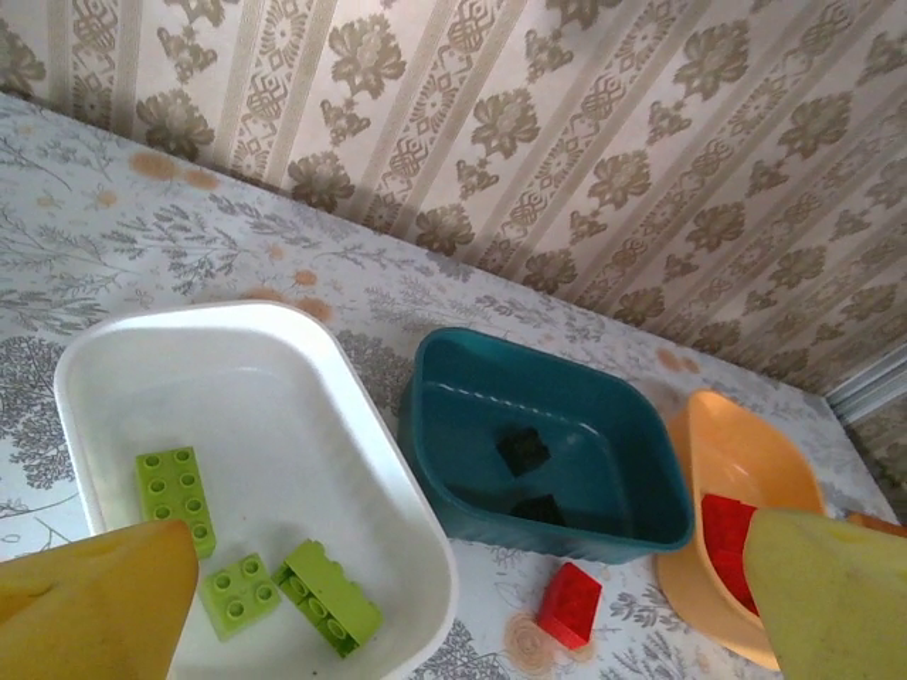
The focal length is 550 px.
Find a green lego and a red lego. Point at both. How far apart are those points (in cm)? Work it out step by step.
Green lego: at (309, 580), depth ≈ 30.4 cm
Red lego: at (571, 595), depth ≈ 38.9 cm
Gap in the image plane ≈ 17.0 cm
Depth gap = 38.9 - 30.4 = 8.5 cm
Straight-line distance = √(gap in the image plane² + depth gap²) = √(17.0² + 8.5²) = 19.0 cm
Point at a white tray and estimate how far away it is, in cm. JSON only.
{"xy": [250, 383], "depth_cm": 39.8}
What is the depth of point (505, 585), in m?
0.396
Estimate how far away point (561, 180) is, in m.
0.579
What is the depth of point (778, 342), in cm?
78.2
